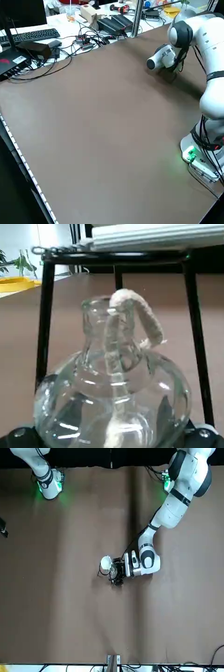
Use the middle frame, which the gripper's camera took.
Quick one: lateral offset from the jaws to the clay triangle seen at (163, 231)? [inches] 0.8 inches right
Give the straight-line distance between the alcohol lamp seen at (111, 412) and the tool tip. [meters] 0.054 meters
